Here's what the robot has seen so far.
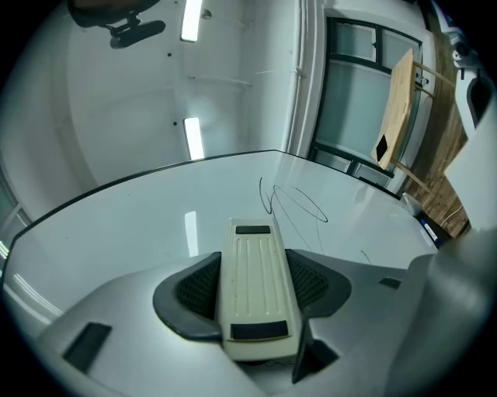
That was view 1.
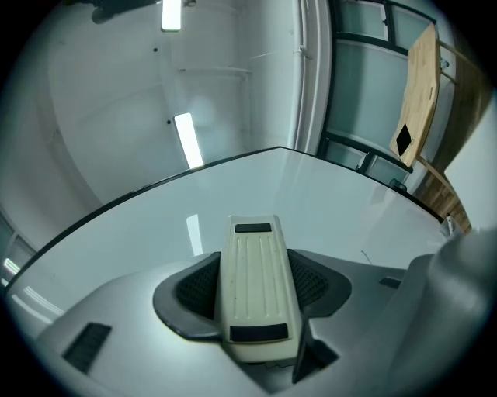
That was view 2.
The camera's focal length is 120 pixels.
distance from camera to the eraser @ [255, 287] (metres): 0.082
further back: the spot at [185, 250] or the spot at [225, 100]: spot at [225, 100]
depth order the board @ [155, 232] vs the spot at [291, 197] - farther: spot at [291, 197]
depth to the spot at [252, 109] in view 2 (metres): 1.885
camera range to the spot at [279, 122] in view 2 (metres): 1.703
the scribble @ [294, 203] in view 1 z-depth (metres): 0.211
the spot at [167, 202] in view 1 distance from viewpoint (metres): 0.169
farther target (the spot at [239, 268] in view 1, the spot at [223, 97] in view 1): spot at [223, 97] in view 1
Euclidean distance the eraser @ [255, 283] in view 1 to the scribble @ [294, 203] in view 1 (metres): 0.171
